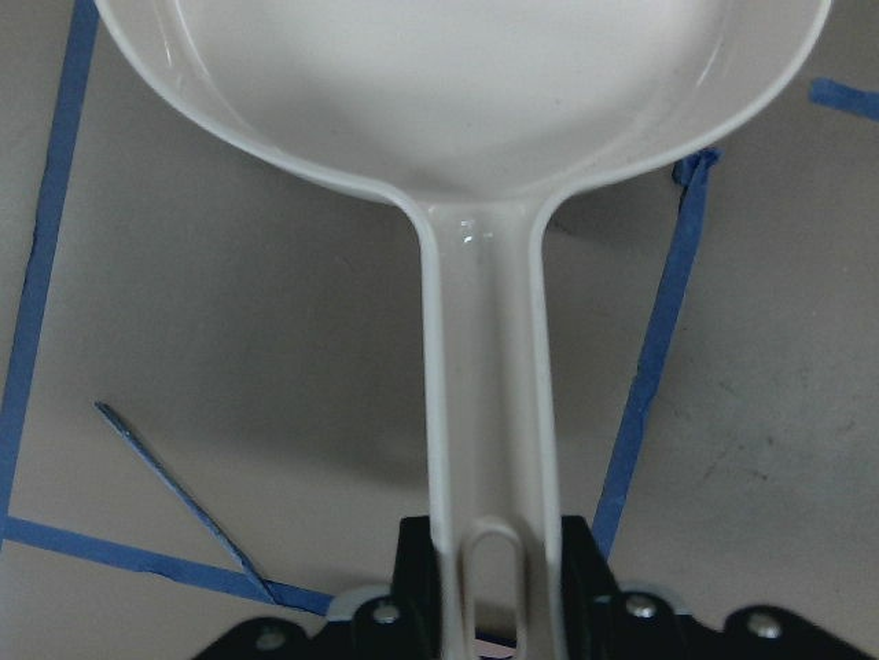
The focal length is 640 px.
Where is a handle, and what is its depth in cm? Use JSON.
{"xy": [486, 349], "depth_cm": 15.7}
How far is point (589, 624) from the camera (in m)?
0.120
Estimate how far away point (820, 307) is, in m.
0.244
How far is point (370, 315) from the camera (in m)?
0.246
